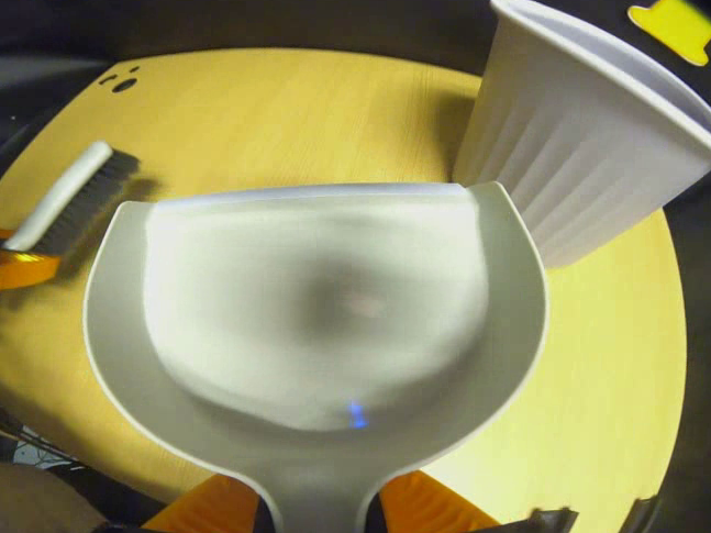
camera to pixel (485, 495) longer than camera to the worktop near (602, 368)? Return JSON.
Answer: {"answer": false}
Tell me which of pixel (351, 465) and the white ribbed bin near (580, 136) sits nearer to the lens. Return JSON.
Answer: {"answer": "pixel (351, 465)"}
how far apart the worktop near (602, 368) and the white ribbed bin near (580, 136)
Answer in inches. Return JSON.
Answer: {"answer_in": 11.1}
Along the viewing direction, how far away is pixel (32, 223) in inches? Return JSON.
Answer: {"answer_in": 8.0}
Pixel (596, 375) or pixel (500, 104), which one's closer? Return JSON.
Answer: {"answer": "pixel (500, 104)"}
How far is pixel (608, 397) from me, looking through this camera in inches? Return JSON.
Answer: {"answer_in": 11.1}
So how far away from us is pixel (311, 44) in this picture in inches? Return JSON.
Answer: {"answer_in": 20.4}
